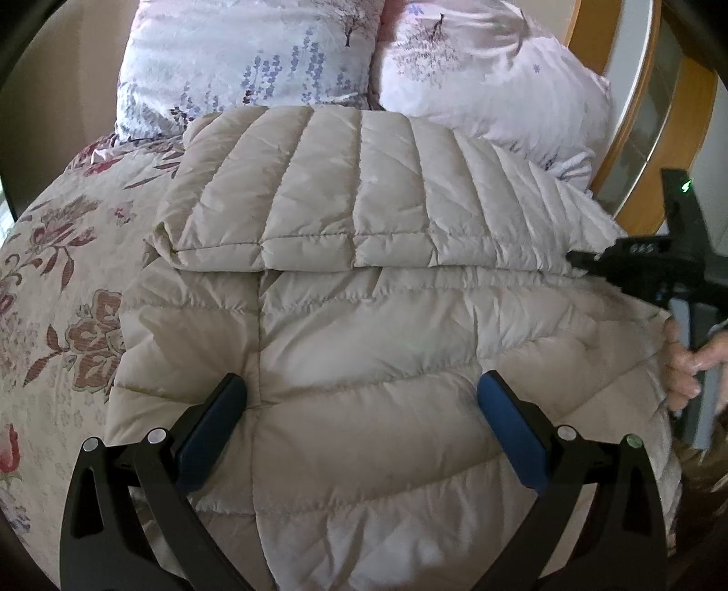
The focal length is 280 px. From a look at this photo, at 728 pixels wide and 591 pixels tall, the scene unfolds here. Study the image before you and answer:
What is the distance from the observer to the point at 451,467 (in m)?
0.084

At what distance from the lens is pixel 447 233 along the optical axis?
0.496ft

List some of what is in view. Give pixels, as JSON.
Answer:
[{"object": "floral cover", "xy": [59, 291]}]

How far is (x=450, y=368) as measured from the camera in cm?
11.4

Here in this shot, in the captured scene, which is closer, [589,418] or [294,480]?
[294,480]

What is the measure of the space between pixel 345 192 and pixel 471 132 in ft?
1.026

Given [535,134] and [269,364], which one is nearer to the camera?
[269,364]

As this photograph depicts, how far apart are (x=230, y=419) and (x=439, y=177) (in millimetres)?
182

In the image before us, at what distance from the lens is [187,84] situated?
0.228m

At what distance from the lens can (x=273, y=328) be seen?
11.9 cm

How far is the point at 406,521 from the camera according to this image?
2.74 inches

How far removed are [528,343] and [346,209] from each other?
12.1 cm

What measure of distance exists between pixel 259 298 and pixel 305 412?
0.194 ft

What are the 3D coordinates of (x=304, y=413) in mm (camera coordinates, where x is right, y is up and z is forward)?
(-20, -41, 91)

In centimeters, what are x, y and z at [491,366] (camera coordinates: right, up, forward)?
(6.0, -3.2, 11.9)

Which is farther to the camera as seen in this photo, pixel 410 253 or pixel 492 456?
pixel 410 253

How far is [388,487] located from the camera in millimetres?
77

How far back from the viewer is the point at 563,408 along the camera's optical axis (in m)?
0.104
